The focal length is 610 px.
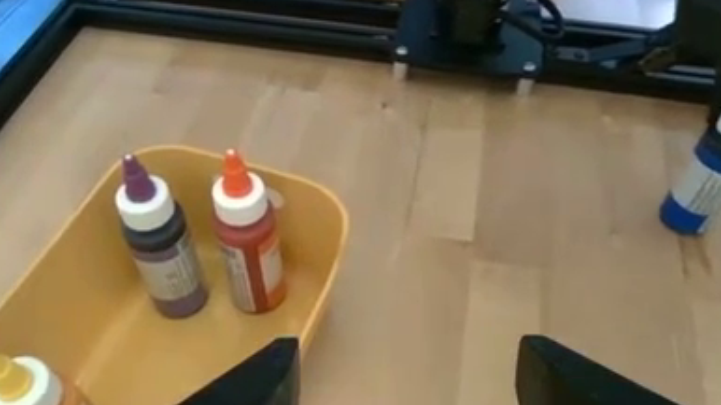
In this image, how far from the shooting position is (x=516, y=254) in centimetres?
41.6

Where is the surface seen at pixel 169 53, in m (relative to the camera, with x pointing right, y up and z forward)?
(-0.176, 0.136, 0.561)

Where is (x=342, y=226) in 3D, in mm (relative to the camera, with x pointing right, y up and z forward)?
(-10, -14, 329)

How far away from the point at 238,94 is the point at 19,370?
33.4 centimetres

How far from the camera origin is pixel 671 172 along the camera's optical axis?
47.6 cm

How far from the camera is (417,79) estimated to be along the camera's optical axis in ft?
1.788

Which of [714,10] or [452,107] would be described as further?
[452,107]

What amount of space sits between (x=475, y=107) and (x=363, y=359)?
0.256m

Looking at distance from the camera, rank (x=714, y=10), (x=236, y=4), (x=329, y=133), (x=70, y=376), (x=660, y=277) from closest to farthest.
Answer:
(x=714, y=10) < (x=70, y=376) < (x=660, y=277) < (x=329, y=133) < (x=236, y=4)

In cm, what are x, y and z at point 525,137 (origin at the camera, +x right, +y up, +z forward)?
(13.2, 5.1, 49.8)

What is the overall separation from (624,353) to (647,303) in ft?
0.147

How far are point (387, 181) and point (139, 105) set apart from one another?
8.77 inches

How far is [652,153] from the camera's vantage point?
0.490 metres

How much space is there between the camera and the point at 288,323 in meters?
0.368

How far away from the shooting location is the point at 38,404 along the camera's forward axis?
234 mm

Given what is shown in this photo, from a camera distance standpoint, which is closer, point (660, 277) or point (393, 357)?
point (393, 357)

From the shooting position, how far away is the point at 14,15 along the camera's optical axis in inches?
85.67

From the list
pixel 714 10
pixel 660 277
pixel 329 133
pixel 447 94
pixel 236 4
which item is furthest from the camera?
pixel 236 4

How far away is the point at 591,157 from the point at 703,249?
0.106 meters

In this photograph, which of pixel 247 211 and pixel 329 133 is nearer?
pixel 247 211

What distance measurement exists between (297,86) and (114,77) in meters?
0.162

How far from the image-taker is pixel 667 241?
428 mm

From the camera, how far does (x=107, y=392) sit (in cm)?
33.3
